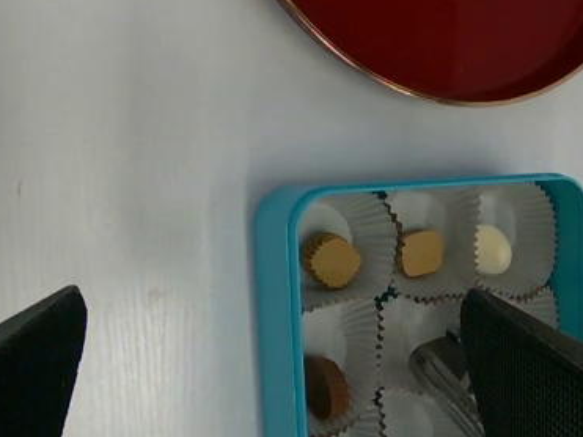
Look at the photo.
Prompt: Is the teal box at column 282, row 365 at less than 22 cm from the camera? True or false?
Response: False.

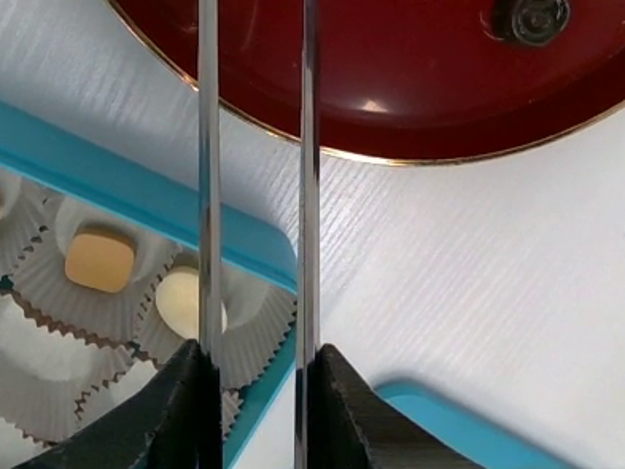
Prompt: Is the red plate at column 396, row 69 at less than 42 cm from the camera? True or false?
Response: True.

